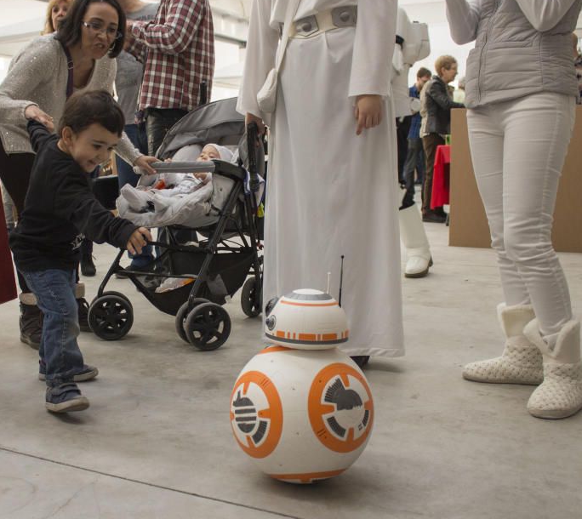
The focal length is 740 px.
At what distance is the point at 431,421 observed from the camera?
1.92 meters

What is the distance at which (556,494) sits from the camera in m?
1.49

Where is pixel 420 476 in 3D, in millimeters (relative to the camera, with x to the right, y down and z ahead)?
(276, 461, 1589)

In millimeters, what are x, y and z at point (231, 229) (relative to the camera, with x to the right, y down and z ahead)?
(-237, -121, 2991)

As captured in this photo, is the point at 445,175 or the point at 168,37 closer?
the point at 168,37

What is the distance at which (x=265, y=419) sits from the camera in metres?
1.42

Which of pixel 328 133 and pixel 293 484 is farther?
pixel 328 133

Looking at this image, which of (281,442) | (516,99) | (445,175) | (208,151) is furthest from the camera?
(445,175)

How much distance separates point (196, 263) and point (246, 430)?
1.54 meters

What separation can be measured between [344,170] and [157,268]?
105cm

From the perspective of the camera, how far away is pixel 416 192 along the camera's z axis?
32.8 ft

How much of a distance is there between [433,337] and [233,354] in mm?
751

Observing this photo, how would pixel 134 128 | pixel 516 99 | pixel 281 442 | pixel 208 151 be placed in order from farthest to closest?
pixel 134 128, pixel 208 151, pixel 516 99, pixel 281 442

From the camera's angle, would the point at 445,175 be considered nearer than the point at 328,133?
No

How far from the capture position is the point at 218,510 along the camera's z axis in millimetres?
1427

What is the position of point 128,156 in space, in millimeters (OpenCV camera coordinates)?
(-576, -368, 2651)

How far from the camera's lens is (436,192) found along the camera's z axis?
620cm

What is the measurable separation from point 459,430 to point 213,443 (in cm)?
61

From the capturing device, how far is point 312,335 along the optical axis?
4.67 feet

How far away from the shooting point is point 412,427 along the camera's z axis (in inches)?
73.9

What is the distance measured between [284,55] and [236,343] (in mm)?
1051

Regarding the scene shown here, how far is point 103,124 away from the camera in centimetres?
194

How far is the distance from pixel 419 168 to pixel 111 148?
7596 millimetres
